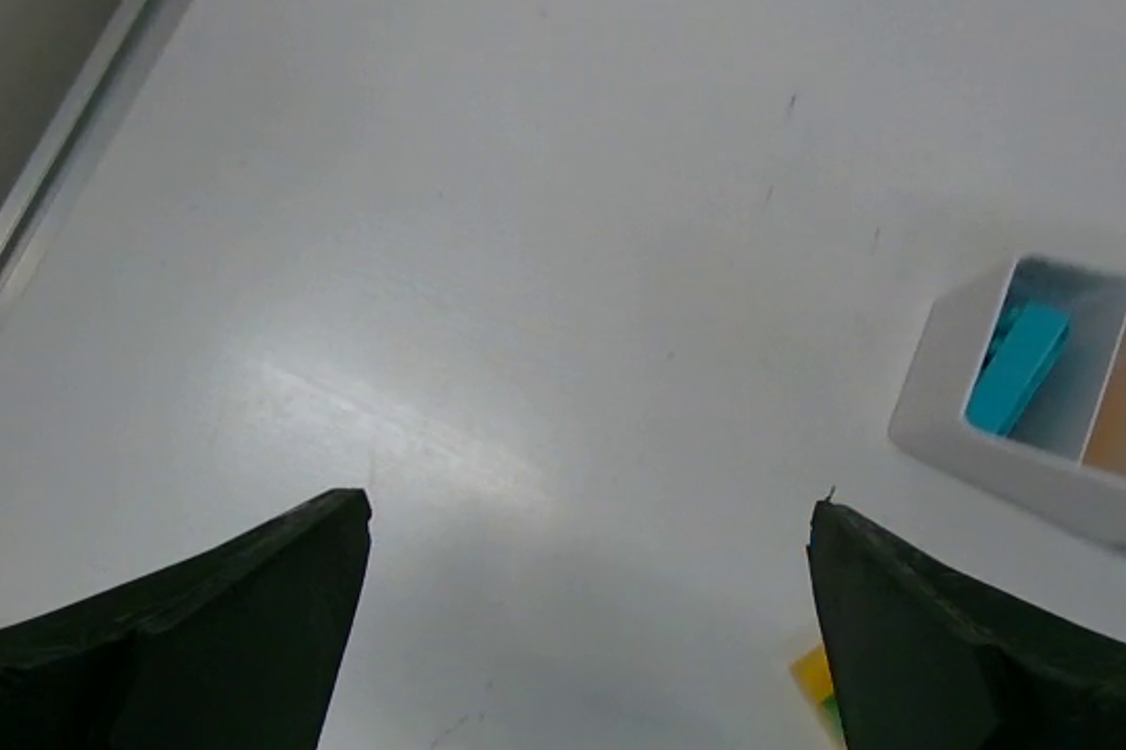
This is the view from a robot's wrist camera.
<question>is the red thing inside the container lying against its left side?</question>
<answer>it's blue, not red, but yes</answer>
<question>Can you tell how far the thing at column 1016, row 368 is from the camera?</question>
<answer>36.6 cm</answer>
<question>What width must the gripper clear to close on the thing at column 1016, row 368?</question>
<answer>2.6 cm</answer>
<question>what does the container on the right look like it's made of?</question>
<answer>it looks like it's made of smooth plastic.</answer>
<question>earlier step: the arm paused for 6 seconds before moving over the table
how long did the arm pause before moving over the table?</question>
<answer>6 seconds</answer>
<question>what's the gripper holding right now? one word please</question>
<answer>nothing</answer>
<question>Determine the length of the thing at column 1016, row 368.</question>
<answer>6.2 cm</answer>
